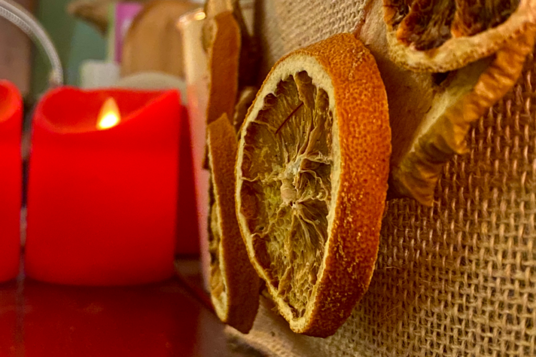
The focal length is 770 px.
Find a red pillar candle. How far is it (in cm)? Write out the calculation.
Position in the image: (104, 188)
Edges: (91, 285), (115, 90)
Apparent span = sqrt((115 - 91)^2 + (285 - 90)^2) = 196 px
Physical span: about 9.6 cm
Distance from the camera = focal length * physical span / apparent span = 770 * 9.6 / 196 = 37.7 cm
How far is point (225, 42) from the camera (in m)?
0.31
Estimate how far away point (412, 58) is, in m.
0.23
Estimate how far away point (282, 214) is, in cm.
27.3
